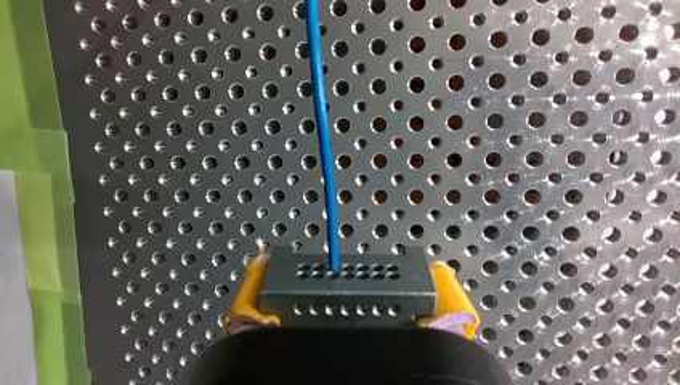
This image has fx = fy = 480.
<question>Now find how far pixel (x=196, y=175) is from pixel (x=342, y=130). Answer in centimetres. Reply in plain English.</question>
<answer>The actual distance between pixel (x=342, y=130) and pixel (x=196, y=175) is close to 9.3 centimetres.</answer>
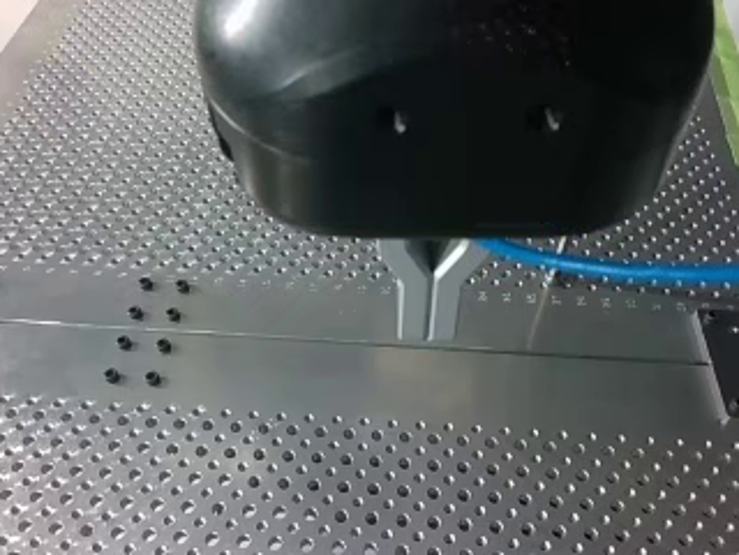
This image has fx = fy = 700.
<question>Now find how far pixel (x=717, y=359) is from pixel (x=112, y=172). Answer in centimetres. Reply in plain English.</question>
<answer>The actual distance between pixel (x=112, y=172) and pixel (x=717, y=359) is close to 55.2 centimetres.</answer>
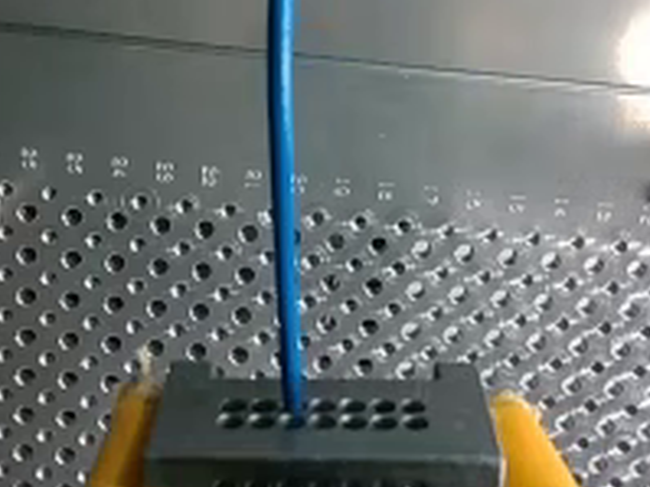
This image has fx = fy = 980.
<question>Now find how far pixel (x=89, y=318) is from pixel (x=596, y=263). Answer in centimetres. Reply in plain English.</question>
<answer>The actual distance between pixel (x=596, y=263) and pixel (x=89, y=318) is close to 23.8 centimetres.</answer>
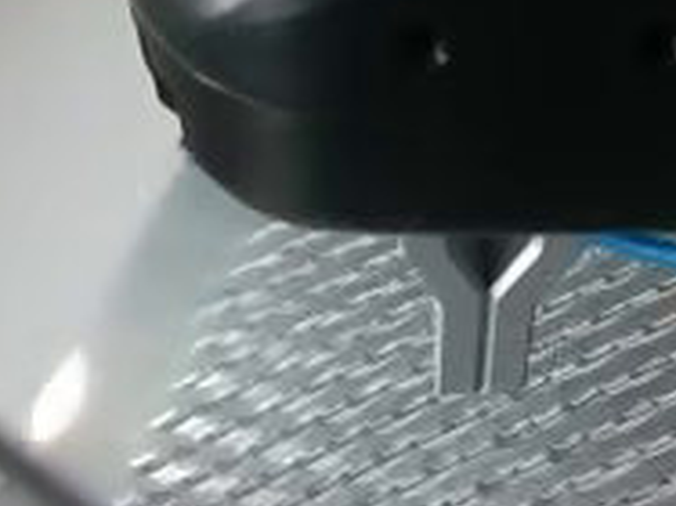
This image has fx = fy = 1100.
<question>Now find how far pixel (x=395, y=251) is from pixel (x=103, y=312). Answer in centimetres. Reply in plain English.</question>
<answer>The actual distance between pixel (x=103, y=312) and pixel (x=395, y=251) is close to 13.0 centimetres.</answer>
